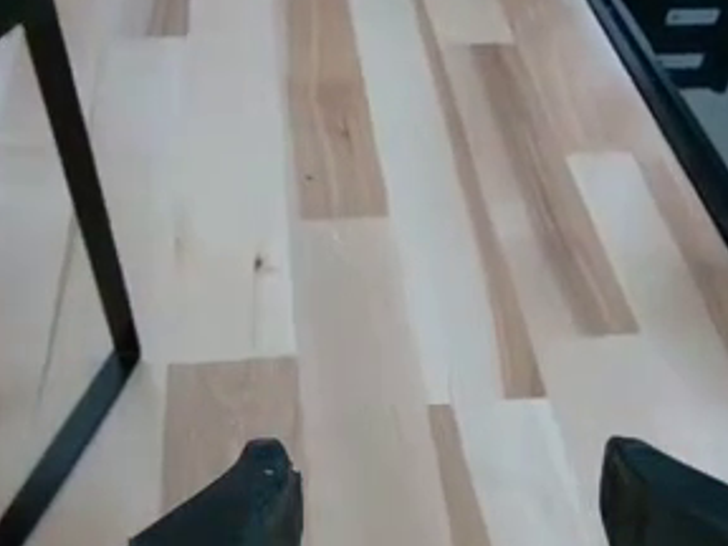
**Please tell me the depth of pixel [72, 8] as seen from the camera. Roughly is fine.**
About 46cm from the camera.

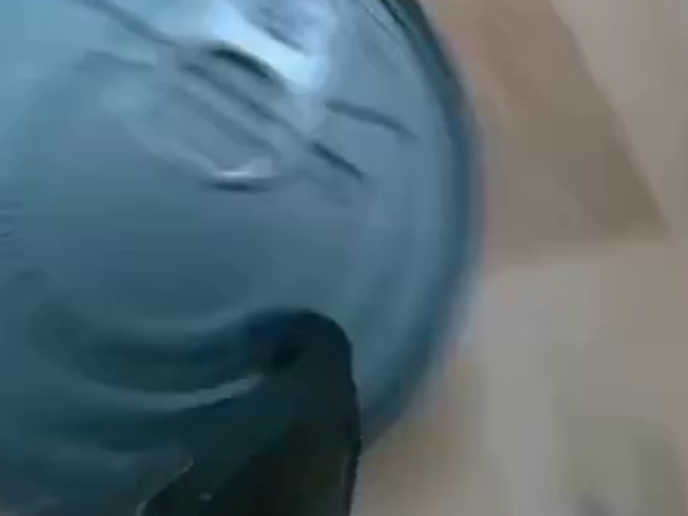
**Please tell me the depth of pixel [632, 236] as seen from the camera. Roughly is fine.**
About 13cm from the camera.

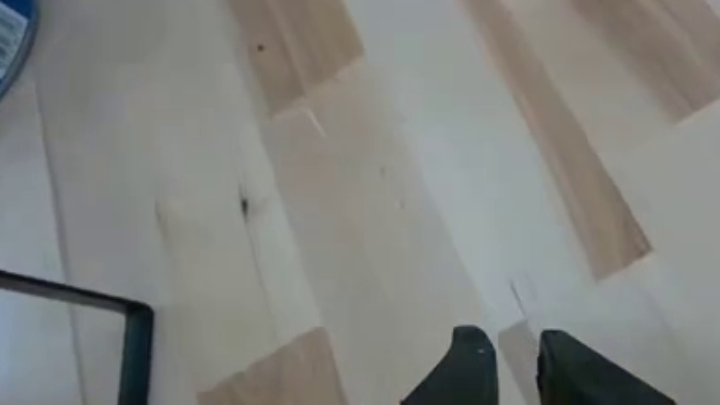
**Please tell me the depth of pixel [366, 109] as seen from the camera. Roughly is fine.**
About 19cm from the camera.

